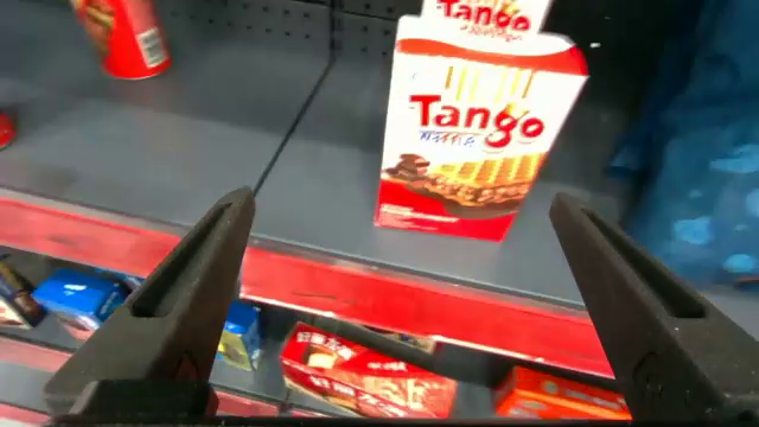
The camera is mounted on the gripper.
- what is distance of the blue box at (80, 295) to the camera
- 0.557 m
- In the real world, how wide is the wafer box at (486, 89)?
- 0.101 m
- Could you check which is nearer to the camera, the wafer box at (486, 89) or the can at (120, 21)?
- The wafer box
